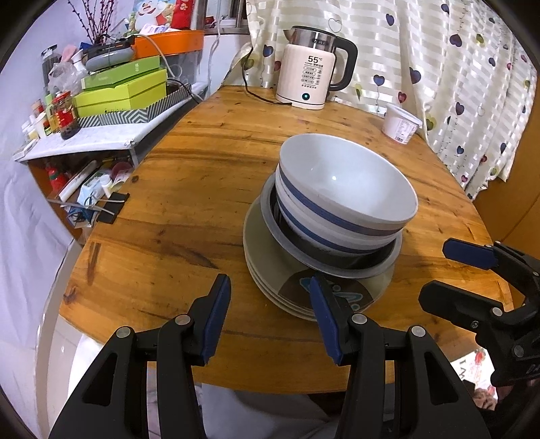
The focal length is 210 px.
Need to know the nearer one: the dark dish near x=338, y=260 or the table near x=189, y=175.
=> dark dish
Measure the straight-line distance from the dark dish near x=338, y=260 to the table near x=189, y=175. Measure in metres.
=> 0.219
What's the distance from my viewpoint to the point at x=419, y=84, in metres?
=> 0.446
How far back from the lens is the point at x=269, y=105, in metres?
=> 0.470
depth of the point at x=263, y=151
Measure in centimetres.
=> 31.8
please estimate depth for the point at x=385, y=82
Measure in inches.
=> 21.2
